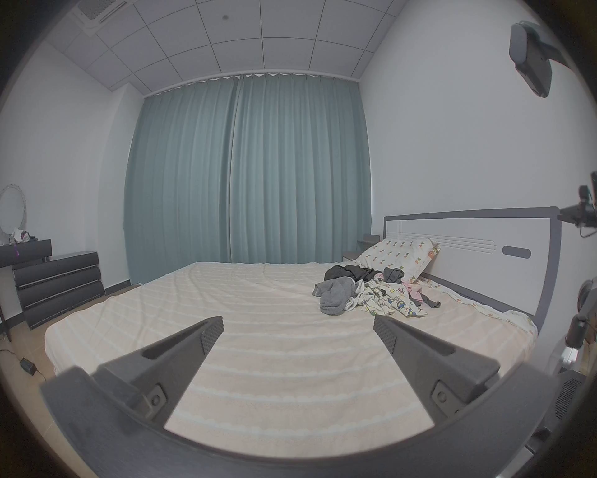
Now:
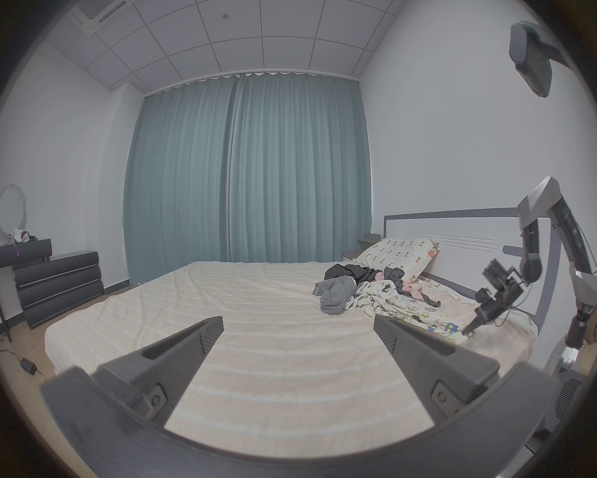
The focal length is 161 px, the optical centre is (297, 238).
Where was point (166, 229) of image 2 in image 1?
[166, 230]
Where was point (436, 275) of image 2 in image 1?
[436, 276]
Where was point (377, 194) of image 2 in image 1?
[377, 195]
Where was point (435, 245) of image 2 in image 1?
[435, 245]
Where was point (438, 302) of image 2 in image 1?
[438, 303]
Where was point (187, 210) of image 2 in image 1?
[188, 211]
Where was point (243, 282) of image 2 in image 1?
[243, 283]
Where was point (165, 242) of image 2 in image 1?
[166, 243]
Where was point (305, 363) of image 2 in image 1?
[305, 363]
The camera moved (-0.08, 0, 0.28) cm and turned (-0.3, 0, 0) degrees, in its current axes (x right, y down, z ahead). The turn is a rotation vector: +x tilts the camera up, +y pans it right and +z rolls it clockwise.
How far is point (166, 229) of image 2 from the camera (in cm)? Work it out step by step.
Same point in image 1: (166, 230)
Lens distortion: too large to triangulate
Estimated depth ≈ 164.5 cm
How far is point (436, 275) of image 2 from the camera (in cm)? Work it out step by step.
Same point in image 1: (436, 276)
Lens distortion: too large to triangulate
Estimated depth ≈ 85.1 cm
